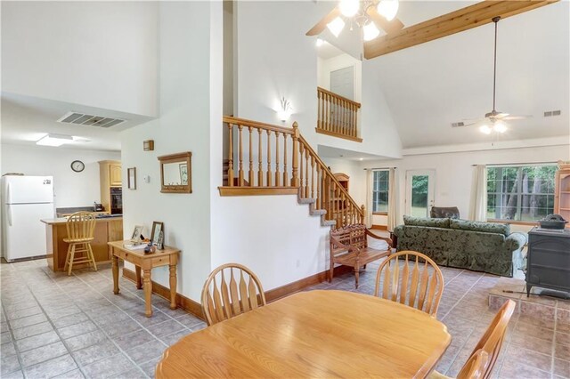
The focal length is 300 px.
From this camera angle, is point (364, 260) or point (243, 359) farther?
point (364, 260)

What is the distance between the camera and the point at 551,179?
745 cm

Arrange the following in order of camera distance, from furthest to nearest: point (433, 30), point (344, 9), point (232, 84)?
1. point (433, 30)
2. point (232, 84)
3. point (344, 9)

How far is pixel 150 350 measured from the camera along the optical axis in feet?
8.68

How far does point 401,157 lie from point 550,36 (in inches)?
181

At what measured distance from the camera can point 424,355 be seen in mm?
1254

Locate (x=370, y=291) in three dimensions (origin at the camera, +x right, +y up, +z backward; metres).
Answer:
(1.20, -1.43, -4.19)

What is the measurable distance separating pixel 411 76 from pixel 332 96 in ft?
7.43

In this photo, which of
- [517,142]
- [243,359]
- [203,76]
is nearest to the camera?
[243,359]

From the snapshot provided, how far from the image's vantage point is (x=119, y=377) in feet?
7.45

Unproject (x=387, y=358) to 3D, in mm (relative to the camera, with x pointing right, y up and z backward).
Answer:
(426, -700, -1234)

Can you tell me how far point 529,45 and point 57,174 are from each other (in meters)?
10.6

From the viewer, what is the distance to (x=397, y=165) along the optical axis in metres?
9.78

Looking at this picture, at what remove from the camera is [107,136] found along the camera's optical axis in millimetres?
5703

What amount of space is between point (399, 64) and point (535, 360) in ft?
21.3

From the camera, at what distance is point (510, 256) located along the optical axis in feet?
15.6

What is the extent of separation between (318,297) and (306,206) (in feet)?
7.68

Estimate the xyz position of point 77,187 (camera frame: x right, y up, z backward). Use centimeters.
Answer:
(-518, 6, -745)

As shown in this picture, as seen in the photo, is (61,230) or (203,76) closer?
(203,76)

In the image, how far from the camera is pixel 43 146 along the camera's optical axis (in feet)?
22.3

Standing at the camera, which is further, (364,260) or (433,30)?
(433,30)

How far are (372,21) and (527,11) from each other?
458 centimetres

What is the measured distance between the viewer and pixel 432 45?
6.49 metres
